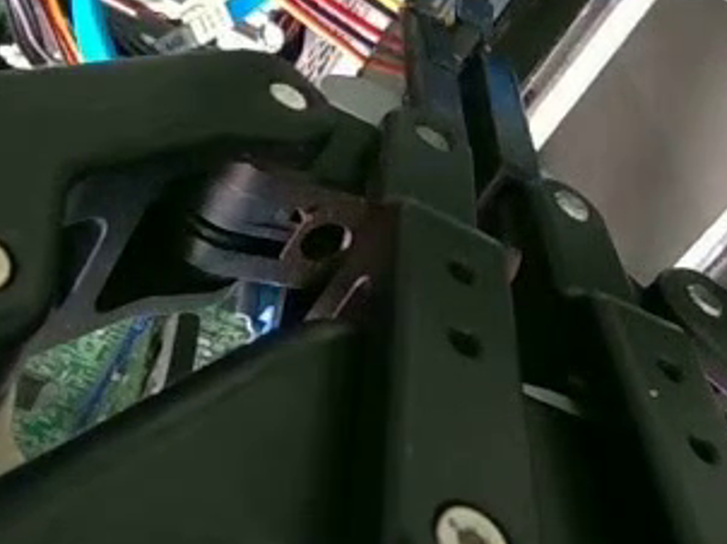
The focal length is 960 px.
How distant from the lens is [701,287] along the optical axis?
123 mm

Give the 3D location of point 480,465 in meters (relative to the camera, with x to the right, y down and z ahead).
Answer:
(0.009, 0.014, 0.074)

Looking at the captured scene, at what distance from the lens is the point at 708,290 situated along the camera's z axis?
0.12 meters

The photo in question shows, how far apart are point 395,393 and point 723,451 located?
0.108 ft

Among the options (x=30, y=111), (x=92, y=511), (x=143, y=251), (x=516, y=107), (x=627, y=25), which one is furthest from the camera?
(x=627, y=25)

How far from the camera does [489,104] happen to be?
139 millimetres

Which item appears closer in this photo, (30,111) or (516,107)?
(30,111)

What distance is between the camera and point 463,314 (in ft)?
0.29

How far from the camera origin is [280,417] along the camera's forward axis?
7.9 centimetres

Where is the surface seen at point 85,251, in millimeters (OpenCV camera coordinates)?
(-28, -2, 96)

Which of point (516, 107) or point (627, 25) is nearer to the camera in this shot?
point (516, 107)

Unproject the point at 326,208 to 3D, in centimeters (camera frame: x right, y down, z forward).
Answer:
(-0.4, -0.7, 10.8)

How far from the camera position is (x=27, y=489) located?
0.07 meters

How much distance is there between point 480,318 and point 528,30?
0.10 meters

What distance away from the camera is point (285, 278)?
4.43 inches

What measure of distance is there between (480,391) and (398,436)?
11 millimetres

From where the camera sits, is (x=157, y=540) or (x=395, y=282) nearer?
(x=157, y=540)

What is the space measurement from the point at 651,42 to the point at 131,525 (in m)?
0.26

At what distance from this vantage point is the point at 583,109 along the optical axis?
313 millimetres

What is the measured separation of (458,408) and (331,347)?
0.01 metres

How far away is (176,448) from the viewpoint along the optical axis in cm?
7.3

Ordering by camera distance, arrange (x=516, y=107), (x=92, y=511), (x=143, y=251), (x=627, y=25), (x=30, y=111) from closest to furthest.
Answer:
(x=92, y=511), (x=30, y=111), (x=143, y=251), (x=516, y=107), (x=627, y=25)

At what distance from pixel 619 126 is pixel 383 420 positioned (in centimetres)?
23.0
